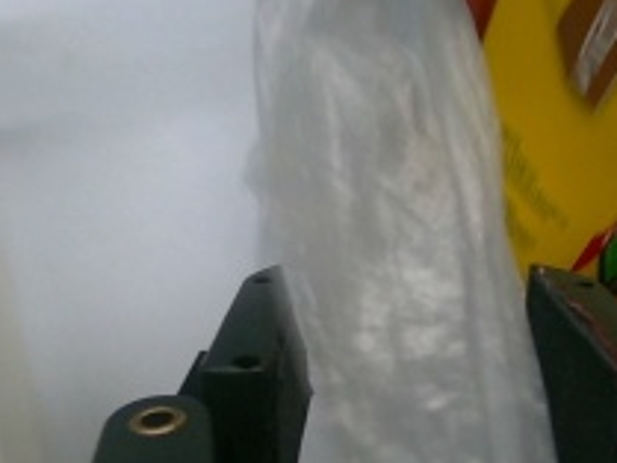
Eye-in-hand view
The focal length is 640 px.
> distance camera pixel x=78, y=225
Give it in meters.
About 0.195 m.
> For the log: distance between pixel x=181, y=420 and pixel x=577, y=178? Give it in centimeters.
About 8.5 cm.
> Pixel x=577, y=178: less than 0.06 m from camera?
No.
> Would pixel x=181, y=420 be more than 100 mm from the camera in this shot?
No.
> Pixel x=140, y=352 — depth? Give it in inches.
About 6.7 in.
